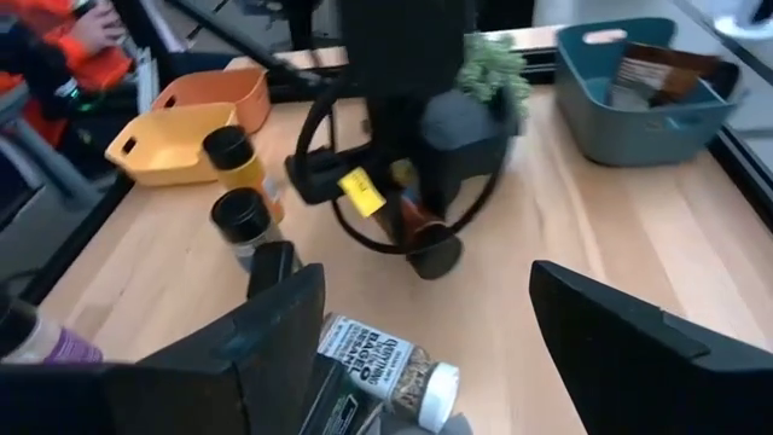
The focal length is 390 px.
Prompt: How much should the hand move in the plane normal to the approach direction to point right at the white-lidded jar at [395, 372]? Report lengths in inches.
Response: 0.1 in to the left, then 5.4 in down

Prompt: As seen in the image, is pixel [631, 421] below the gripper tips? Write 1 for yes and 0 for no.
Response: 1

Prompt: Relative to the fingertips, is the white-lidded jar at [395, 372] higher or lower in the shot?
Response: lower

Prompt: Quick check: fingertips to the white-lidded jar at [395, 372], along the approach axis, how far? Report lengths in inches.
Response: 4.5 in

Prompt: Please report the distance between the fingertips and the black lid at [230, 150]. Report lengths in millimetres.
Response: 290 mm

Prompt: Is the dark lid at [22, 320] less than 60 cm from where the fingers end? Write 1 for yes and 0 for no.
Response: 1

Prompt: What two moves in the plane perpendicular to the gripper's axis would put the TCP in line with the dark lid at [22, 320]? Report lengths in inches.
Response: 10.4 in to the left, then 4.3 in down

